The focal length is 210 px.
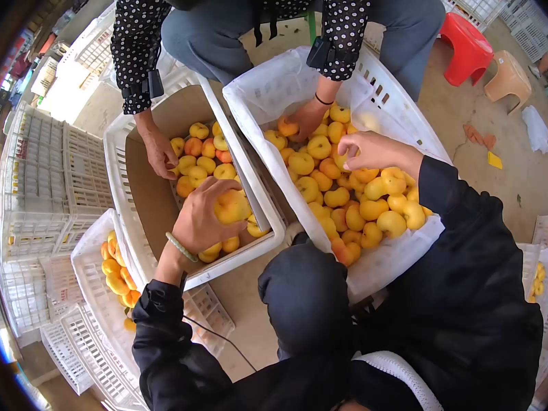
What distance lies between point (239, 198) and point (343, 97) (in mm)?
528

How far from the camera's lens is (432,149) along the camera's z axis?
0.351 m

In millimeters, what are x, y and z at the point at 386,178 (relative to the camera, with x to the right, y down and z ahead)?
(266, -67, 444)

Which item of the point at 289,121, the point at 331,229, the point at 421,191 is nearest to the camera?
the point at 421,191

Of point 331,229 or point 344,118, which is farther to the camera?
point 344,118

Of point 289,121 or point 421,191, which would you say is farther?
point 289,121

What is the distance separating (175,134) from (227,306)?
0.657 metres

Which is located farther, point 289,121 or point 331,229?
point 289,121

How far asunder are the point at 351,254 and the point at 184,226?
1.172 feet

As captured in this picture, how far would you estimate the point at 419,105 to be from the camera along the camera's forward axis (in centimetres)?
63.3

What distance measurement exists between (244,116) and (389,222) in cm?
38.8

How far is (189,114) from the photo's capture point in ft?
2.225

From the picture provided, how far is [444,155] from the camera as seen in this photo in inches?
12.72

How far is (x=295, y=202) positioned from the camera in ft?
1.197

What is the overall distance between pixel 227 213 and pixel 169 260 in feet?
0.351

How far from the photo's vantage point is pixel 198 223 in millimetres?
266

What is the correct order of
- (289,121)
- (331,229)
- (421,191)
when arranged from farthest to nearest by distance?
(289,121) → (331,229) → (421,191)

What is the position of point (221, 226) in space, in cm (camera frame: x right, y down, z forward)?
(-7.2, 2.8, 28.0)

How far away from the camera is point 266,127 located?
0.621 metres

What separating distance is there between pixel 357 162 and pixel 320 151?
0.292 m

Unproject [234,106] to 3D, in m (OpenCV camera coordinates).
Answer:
(-0.081, -0.198, 0.384)

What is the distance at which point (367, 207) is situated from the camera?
0.501m

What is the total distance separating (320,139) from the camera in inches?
22.89
